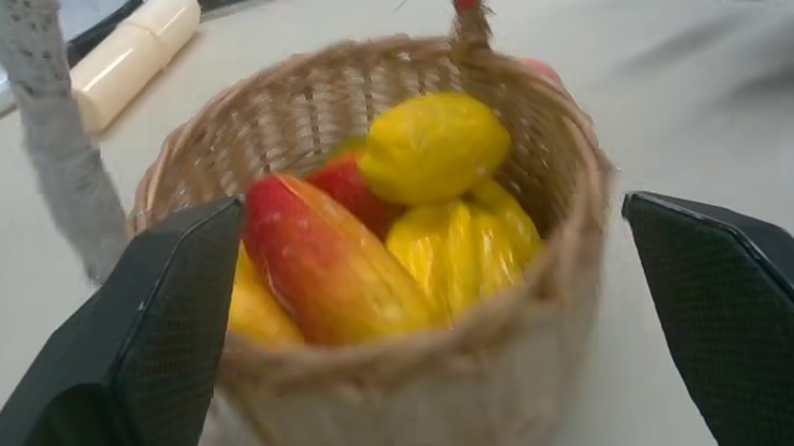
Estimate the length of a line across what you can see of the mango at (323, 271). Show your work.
Actual size ≈ 4.4 cm
Edge pixels: (282, 306), (370, 233)
Apparent size = √((370 - 282)² + (306 - 233)²) = 114 px
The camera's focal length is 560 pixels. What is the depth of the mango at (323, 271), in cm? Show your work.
Distance from the camera = focal length · actual size / apparent size = 560 · 4.4 / 114 = 21.6 cm
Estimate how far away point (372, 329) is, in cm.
19.7
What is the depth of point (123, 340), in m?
0.060
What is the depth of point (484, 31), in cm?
24.0
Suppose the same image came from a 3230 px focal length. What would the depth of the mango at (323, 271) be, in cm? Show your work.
Distance from the camera = focal length · actual size / apparent size = 3230 · 4.4 / 114 = 124.7 cm
